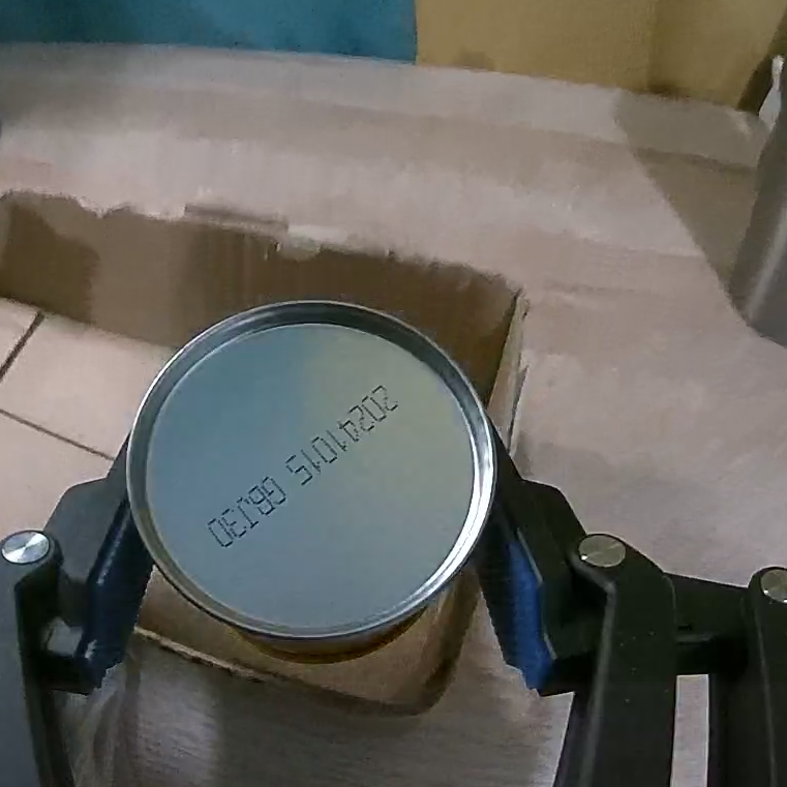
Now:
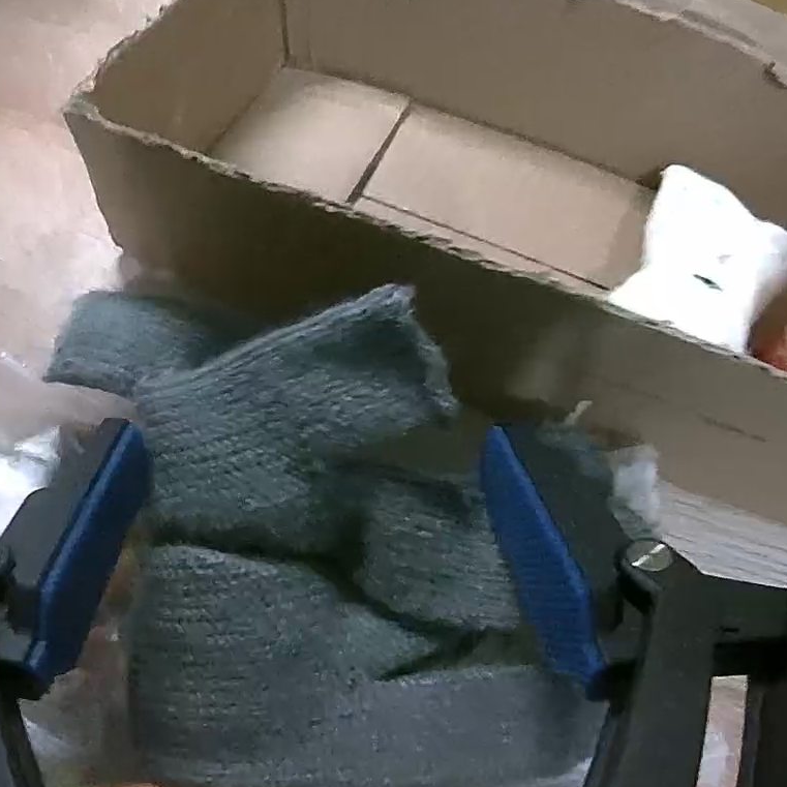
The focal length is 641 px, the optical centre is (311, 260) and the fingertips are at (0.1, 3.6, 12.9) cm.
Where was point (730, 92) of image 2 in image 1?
[256, 272]
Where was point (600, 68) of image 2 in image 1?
[143, 271]
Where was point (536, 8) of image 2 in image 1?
[85, 229]
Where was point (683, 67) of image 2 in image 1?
[209, 258]
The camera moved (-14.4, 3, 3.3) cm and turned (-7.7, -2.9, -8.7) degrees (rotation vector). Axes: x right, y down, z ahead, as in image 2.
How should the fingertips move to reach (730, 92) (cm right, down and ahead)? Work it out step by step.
In image 1: (256, 272)
Lens distortion: too large to triangulate
Depth ~ 17.4 cm
Right of the camera ~ 13.9 cm
Down from the camera ~ -5.6 cm
Offset = (right, down, depth) - fingertips = (13.9, -5.6, 17.4) - (0.1, 3.6, 12.9) = (13.8, -9.2, 4.5) cm
If I closed now, would that point be between the fingertips? no
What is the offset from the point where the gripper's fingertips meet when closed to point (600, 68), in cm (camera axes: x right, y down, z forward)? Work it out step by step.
In image 1: (143, 271)
Lens distortion: too large to triangulate
Depth ~ 19.5 cm
Right of the camera ~ 9.8 cm
Down from the camera ~ -6.5 cm
Offset = (right, down, depth) - fingertips = (9.8, -6.5, 19.5) - (0.1, 3.6, 12.9) = (9.7, -10.1, 6.6) cm
If I closed now, would that point be between the fingertips? no
